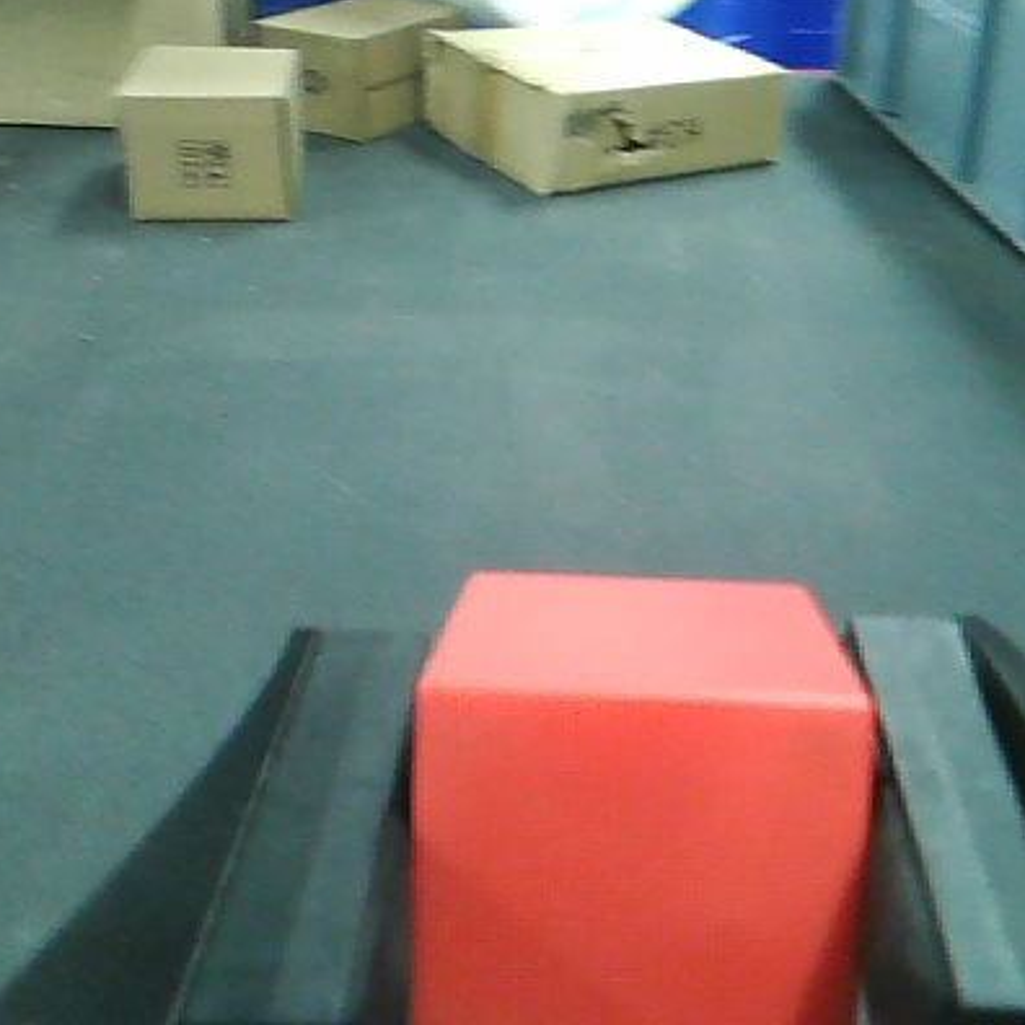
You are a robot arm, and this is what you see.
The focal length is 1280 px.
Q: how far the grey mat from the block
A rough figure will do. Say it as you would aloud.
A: Sixty-one centimetres.
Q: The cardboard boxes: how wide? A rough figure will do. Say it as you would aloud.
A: Twelve centimetres.
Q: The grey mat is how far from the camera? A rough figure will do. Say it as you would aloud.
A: Seventy centimetres.
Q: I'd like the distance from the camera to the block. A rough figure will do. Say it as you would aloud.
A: Nine centimetres.
